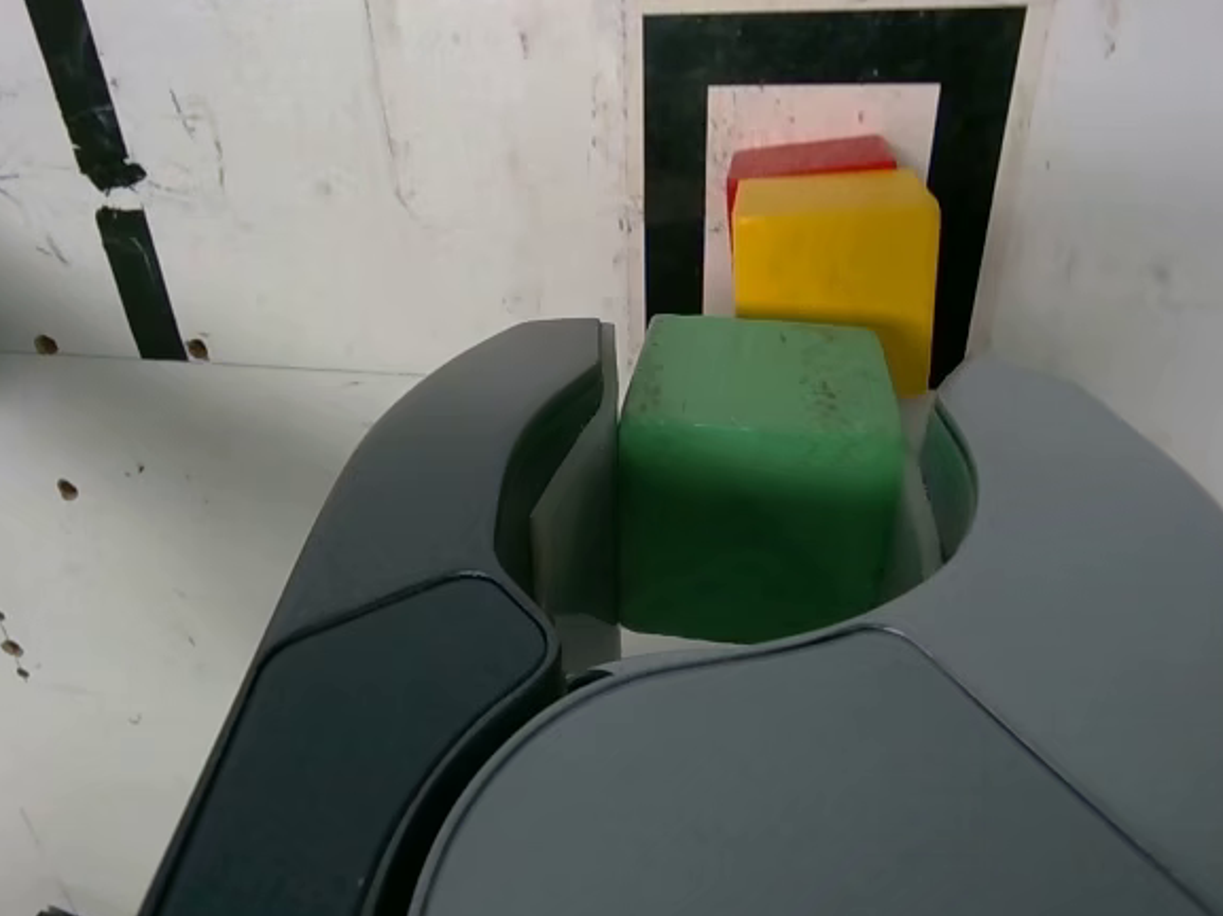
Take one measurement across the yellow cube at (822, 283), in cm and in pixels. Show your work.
True span: about 3.8 cm
Endpoints: (734, 283), (935, 283)
Span in the image = 935 - 734 = 201 px
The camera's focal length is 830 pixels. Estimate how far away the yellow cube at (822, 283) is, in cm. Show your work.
Depth = focal length * true span / span in the image = 830 * 3.8 / 201 = 15.7 cm
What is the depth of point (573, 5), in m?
0.222
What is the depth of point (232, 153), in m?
0.261
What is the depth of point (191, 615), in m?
0.364
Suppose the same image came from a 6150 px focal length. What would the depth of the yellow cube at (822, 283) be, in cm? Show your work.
Depth = focal length * true span / span in the image = 6150 * 3.8 / 201 = 116.3 cm
